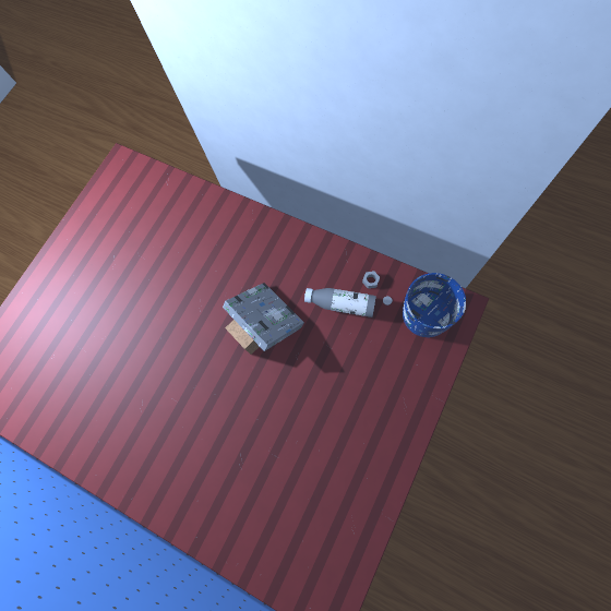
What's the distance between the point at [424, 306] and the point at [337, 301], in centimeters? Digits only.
19
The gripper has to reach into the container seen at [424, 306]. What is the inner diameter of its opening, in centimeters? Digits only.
10
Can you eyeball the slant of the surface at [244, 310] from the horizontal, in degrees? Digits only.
36
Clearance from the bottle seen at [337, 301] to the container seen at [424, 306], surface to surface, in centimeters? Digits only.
6
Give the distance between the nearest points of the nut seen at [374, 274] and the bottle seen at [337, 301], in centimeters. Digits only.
2
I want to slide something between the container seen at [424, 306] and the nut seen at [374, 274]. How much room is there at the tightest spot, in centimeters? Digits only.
7
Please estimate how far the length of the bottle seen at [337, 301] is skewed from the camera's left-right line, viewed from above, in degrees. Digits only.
12
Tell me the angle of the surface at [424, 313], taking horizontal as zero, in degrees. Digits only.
0
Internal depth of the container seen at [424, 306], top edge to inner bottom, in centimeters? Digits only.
10
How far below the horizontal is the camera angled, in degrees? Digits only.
72
